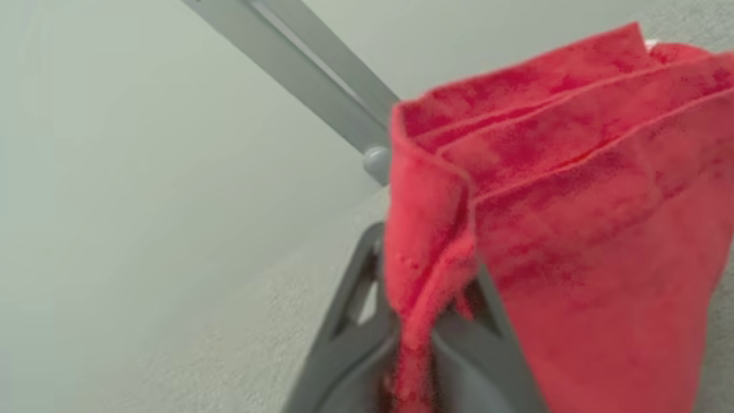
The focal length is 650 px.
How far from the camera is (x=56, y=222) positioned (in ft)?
2.581

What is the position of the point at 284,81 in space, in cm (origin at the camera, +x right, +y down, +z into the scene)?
(-8.2, -12.6, 65.8)

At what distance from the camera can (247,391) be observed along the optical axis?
35.1 cm

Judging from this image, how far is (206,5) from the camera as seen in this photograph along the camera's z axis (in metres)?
0.610

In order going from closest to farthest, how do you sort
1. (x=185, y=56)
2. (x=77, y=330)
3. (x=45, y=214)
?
(x=185, y=56), (x=45, y=214), (x=77, y=330)

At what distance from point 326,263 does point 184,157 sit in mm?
386

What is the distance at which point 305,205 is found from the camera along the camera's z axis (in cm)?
76.3

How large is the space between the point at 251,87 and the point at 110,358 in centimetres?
50.5

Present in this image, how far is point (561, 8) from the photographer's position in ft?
1.963

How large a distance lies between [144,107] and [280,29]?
0.172m

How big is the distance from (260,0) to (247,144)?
16.5 cm

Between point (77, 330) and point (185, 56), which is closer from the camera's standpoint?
point (185, 56)

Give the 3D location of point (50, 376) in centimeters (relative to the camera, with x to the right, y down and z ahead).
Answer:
(-46.5, 25.2, 98.1)

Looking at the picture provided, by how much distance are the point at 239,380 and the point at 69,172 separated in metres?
0.476

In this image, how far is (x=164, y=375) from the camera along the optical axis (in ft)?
1.453

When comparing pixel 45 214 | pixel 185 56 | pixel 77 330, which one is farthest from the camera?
pixel 77 330

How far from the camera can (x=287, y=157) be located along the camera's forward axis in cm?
71.8

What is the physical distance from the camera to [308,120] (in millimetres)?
688

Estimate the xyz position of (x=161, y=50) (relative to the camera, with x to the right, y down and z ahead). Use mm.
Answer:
(-200, -152, 641)

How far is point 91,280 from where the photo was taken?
849mm
